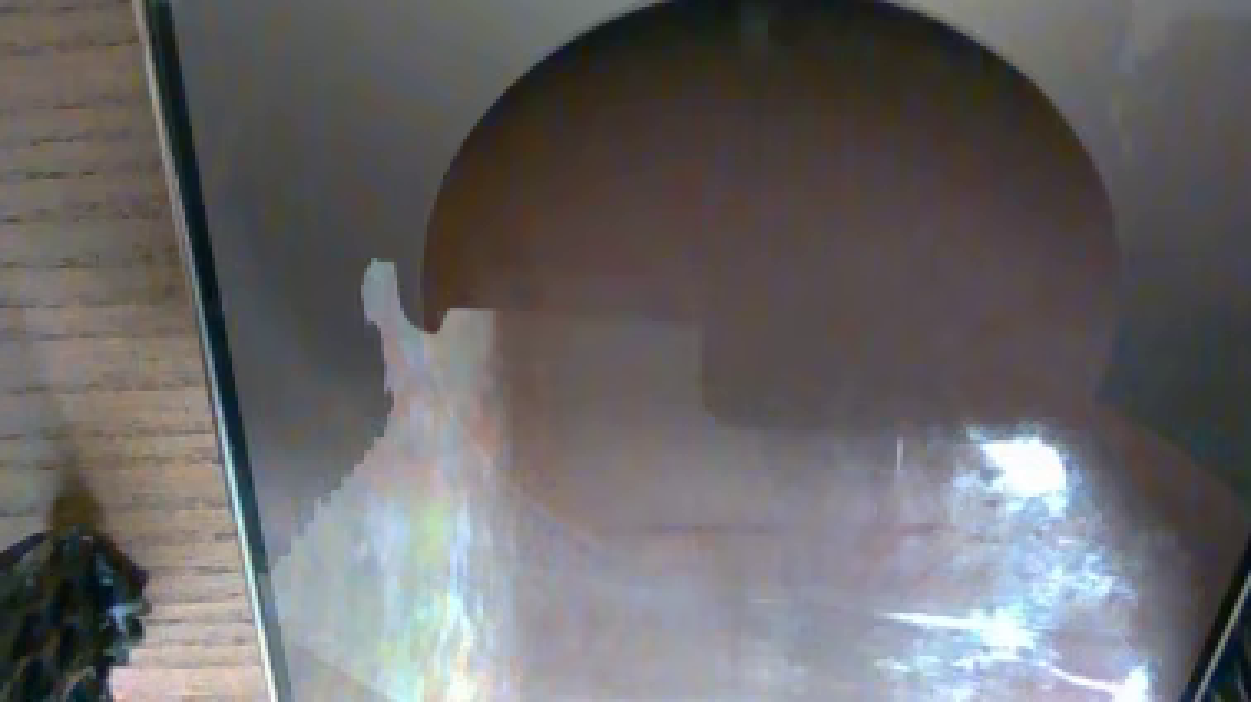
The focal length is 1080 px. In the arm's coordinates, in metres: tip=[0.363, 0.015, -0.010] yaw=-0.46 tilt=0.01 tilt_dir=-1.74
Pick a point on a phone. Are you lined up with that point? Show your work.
Phone: pixel (819, 8)
Where the gripper would land: (659, 600)
Error right in the image ≈ 0.010 m
Error up in the image ≈ 0.055 m
Image right, in the arm's axes = (cos(yaw), sin(yaw)) = (cos(-0.46), sin(-0.46)) = (0.896, -0.444)
Image up, in the arm's axes = (-sin(yaw), cos(yaw)) = (0.444, 0.896)
Move = error right * image right + error up * image up = 0.010 * (0.896, -0.444) + 0.055 * (0.444, 0.896) = (0.033, 0.045) m
Goal = tip + move = (0.363, 0.015) + (0.033, 0.045) = (0.396, 0.060) m
Distance to move = sqrt(0.033^2 + 0.045^2) = 0.056 m
Lined up (within 0.02 m)? 0.056 >= 0.02, so no
